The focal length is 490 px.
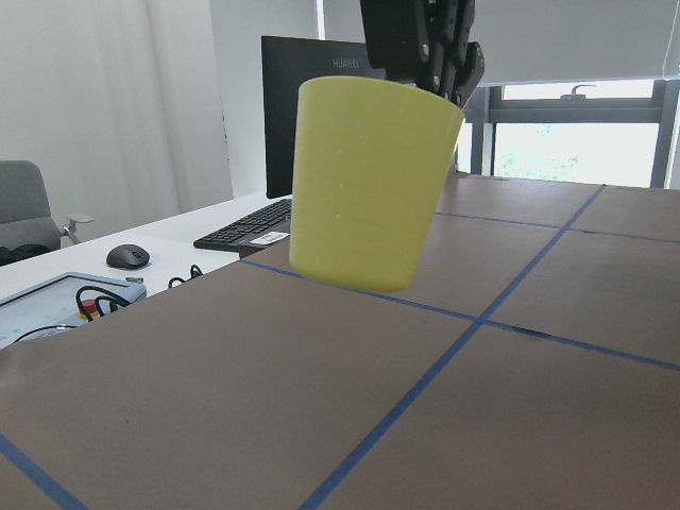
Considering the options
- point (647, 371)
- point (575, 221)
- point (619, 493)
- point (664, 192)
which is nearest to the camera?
point (619, 493)

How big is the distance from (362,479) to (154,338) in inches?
12.42

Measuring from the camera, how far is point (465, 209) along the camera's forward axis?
38.86 inches

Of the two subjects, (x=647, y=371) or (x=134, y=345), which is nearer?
(x=647, y=371)

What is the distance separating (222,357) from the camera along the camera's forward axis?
511 mm

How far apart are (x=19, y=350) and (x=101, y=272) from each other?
1.703ft

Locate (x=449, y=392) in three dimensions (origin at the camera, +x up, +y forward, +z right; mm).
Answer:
(-120, 436, 97)

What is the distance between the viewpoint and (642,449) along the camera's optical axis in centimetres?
36.0

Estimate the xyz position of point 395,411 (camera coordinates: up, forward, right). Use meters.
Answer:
(-0.130, 0.415, 0.047)

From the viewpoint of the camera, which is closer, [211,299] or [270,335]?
[270,335]

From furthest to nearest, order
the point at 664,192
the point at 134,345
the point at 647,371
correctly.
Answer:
the point at 664,192
the point at 134,345
the point at 647,371

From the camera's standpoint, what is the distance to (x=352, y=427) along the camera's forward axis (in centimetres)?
39.9

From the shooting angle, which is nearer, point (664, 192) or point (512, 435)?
point (512, 435)

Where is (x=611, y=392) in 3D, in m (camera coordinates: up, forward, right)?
(-0.117, 0.426, 0.235)

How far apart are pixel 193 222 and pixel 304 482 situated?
1.13 meters

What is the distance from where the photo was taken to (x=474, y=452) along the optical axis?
367mm

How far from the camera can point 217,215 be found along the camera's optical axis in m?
1.43

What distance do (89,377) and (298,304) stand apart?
244 millimetres

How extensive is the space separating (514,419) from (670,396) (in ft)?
0.46

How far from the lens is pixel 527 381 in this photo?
0.45 meters

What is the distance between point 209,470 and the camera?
36.3 cm

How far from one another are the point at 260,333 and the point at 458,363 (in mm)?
219

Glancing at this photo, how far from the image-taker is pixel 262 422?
41.2 cm
